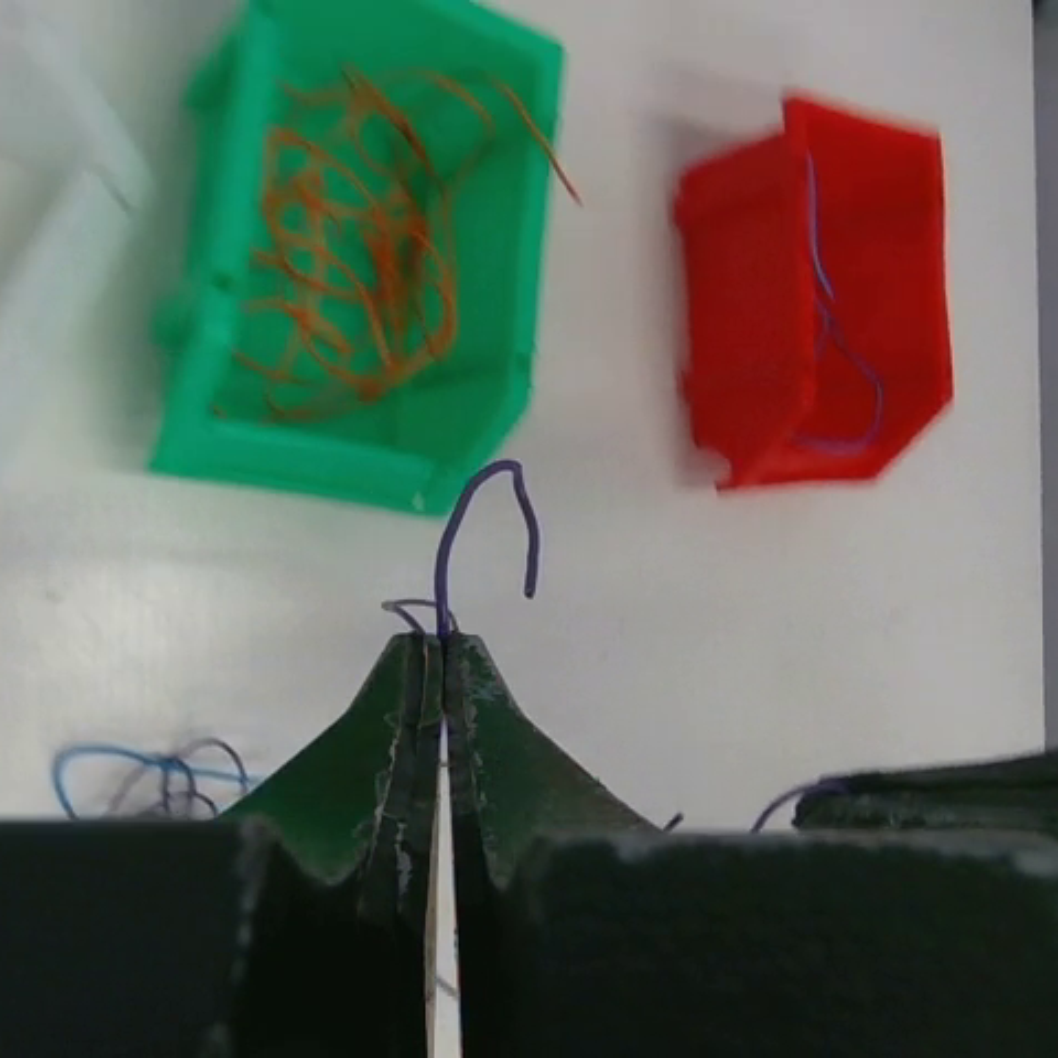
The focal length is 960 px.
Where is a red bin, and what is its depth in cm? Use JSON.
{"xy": [810, 208], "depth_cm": 42.9}
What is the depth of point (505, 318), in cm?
35.7
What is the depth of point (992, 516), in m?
0.656
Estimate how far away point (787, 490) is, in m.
0.544
